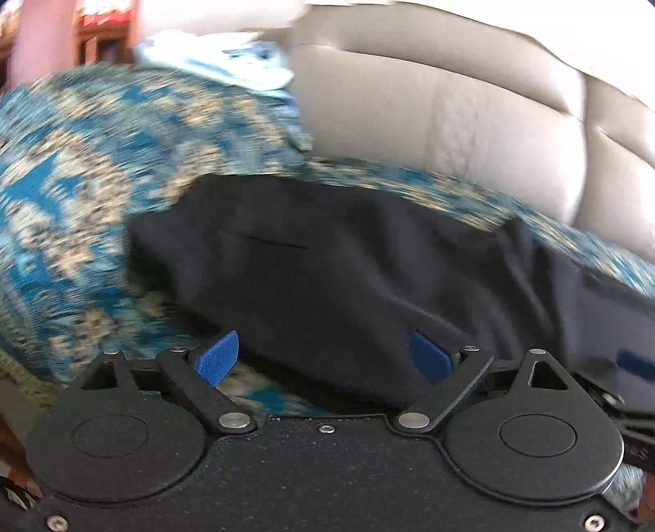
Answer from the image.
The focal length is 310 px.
The spot at pixel (229, 154) sits deeper in the scene than the spot at pixel (196, 316), by 6.7 inches.
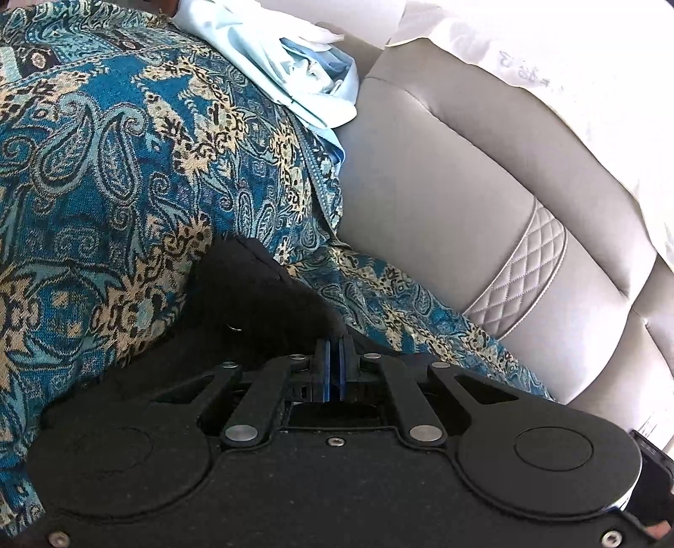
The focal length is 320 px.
The spot at pixel (343, 120) sits deeper in the scene than the spot at pixel (244, 508), by 15.6 inches.
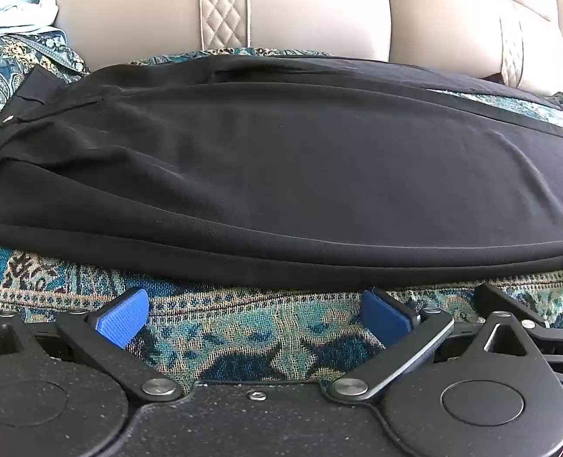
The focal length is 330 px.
The spot at pixel (257, 0) sits deeper in the scene than the spot at pixel (472, 249), by 12.1 inches.
